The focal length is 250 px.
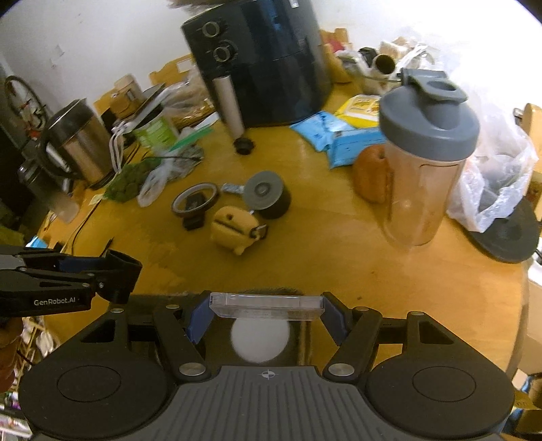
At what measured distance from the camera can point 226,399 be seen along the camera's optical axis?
4.6cm

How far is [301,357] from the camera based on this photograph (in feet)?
0.59

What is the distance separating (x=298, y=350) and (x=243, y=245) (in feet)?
0.55

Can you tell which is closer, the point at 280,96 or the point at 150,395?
the point at 150,395

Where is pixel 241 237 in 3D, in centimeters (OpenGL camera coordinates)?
(-3.4, -0.2, -31.4)

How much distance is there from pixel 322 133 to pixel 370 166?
0.516 ft

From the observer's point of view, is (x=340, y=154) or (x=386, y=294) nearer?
(x=386, y=294)

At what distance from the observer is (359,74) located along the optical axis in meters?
0.37

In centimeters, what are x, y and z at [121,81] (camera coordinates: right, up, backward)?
(-32.5, 34.0, -41.4)

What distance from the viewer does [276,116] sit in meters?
0.47

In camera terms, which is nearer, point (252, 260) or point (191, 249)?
point (252, 260)

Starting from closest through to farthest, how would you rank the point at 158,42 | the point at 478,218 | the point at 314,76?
the point at 478,218 → the point at 314,76 → the point at 158,42

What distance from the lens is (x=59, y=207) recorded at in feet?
1.74

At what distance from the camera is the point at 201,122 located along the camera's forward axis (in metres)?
0.60

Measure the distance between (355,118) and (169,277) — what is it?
0.41 meters

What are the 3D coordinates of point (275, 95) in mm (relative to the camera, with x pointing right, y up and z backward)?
(14, 269, -437)

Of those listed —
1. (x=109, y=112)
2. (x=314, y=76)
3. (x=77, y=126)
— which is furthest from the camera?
(x=109, y=112)

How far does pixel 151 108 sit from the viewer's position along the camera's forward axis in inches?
19.30

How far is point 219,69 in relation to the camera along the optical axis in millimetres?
401

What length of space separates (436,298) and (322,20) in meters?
0.71

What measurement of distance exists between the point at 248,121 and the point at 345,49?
25.6cm

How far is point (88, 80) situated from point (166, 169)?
125.4 centimetres

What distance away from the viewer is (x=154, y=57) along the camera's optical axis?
2.622ft
